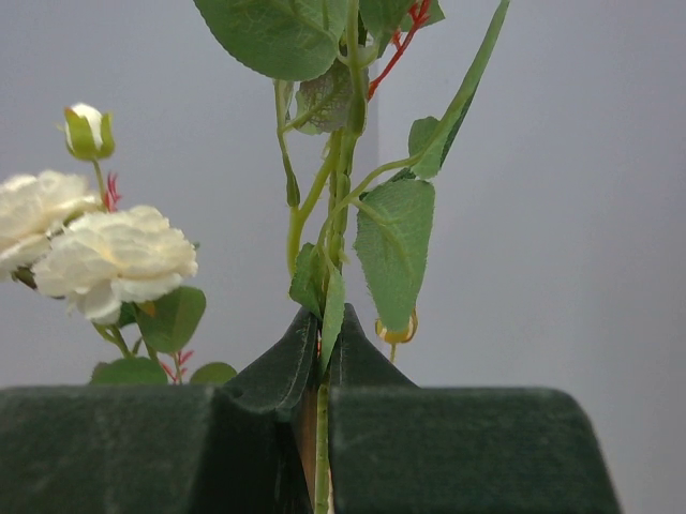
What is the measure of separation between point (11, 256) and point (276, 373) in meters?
0.204

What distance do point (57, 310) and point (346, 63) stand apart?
41.2cm

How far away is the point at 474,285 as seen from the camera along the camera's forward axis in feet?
1.493

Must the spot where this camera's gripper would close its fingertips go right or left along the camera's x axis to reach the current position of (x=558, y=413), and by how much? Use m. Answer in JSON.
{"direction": "right", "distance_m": 0.023}

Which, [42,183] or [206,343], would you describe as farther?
[206,343]

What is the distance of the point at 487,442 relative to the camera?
31 millimetres

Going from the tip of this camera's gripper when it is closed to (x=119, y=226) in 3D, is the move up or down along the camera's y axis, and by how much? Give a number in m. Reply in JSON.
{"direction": "up", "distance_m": 0.036}

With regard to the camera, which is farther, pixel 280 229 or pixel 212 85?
pixel 280 229

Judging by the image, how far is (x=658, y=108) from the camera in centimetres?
32.0

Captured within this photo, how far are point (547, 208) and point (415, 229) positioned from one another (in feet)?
1.074

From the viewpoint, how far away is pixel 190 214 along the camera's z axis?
466 millimetres

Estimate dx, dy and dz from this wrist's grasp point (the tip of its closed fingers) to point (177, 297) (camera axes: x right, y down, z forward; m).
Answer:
(-0.086, 0.001, 0.079)

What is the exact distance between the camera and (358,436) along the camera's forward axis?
3.2cm

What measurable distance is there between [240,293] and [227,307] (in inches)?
0.85

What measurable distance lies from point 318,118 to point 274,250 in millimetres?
397

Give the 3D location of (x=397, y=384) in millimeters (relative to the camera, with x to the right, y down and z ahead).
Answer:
(9, 23, 78)

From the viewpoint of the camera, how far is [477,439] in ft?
0.103

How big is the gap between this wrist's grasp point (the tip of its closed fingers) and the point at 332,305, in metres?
0.031

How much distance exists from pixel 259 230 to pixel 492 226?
0.262m

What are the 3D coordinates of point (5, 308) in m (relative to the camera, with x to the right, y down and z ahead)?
(-0.312, 0.046, 0.381)

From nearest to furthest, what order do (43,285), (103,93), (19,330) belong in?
(43,285), (19,330), (103,93)

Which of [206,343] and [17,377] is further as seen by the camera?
[206,343]

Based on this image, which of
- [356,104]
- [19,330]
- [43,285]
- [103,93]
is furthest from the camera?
[103,93]

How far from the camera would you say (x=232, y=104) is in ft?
1.542

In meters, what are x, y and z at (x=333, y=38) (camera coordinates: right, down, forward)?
(-0.003, -0.057, 0.107)

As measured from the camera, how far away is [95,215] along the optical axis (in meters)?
0.215

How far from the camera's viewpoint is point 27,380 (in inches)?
15.38
